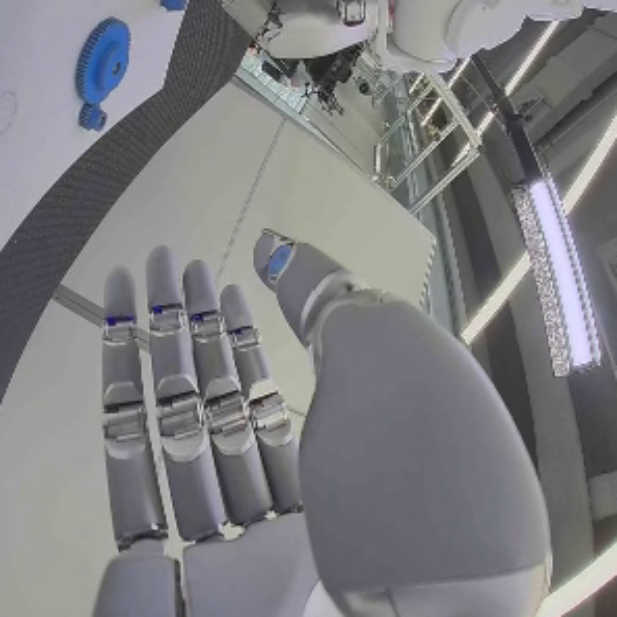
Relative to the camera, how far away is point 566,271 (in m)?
0.467

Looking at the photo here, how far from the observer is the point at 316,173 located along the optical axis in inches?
51.51

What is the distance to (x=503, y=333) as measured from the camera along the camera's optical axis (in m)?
2.220

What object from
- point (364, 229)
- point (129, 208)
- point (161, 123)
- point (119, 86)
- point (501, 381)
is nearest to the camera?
point (119, 86)

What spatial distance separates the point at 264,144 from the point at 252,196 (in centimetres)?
21.3

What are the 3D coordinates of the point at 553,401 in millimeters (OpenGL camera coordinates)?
(1991, -563, -1698)

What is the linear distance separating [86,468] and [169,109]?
127.0 centimetres

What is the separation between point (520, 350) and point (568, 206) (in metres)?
1.140

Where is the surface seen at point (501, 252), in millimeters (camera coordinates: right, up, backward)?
(1866, 480, -2342)

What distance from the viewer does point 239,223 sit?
121.1 cm

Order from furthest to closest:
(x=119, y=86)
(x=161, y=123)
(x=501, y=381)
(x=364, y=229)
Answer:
(x=501, y=381) > (x=364, y=229) > (x=161, y=123) > (x=119, y=86)

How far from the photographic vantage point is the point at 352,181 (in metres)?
1.362

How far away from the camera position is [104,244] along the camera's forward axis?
1.038 meters

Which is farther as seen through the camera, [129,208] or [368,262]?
[368,262]

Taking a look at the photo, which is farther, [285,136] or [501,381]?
[501,381]

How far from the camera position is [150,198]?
109.8 centimetres

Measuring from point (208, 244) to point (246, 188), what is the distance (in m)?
0.259

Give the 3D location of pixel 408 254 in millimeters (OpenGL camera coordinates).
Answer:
(543, 243, -1479)

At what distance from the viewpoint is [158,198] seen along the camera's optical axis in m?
1.109

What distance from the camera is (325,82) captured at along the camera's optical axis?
168.8cm

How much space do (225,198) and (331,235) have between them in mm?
510

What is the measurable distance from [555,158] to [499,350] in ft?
6.391

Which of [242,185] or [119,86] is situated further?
[242,185]
